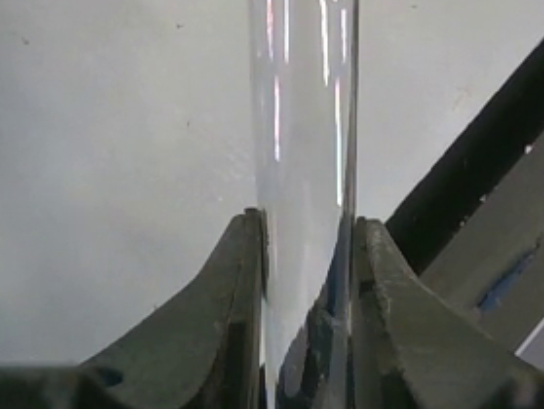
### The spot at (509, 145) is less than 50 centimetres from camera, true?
Yes.

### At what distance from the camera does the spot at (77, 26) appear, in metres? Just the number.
0.197

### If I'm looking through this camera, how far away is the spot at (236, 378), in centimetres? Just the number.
7.8

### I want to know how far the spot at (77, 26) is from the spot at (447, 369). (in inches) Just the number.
6.0

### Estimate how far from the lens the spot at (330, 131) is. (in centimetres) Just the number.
13.1

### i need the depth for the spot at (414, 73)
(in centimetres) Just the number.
27.6

